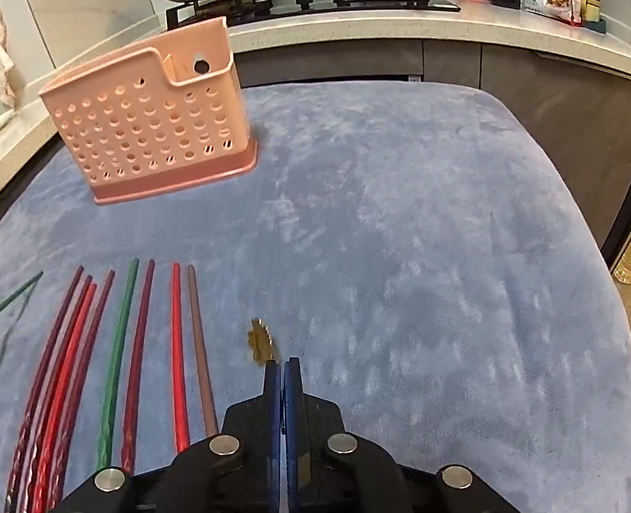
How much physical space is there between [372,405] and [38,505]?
22.0 centimetres

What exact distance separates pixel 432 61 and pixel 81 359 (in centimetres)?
73.1

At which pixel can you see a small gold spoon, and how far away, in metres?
(261, 341), 0.217 metres

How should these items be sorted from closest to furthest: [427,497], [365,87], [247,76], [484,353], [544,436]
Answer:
1. [427,497]
2. [544,436]
3. [484,353]
4. [365,87]
5. [247,76]

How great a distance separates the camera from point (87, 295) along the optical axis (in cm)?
25.6

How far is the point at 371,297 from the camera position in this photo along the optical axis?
0.758 ft

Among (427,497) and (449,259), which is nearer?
(427,497)

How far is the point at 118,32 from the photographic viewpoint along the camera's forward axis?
856 millimetres

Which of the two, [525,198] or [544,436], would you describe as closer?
[544,436]

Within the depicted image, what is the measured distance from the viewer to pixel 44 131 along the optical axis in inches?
20.02

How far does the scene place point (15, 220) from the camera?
37.1cm

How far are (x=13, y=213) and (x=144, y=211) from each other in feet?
0.871

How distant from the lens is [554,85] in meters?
0.598

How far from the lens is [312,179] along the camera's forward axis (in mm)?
325

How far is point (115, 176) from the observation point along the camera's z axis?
12.95 inches

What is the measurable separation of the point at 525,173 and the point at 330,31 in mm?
476

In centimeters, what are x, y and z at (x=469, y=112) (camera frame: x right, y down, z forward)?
(18.8, -17.4, 39.2)

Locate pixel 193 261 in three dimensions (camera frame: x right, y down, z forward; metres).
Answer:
(-0.094, 0.003, 0.272)
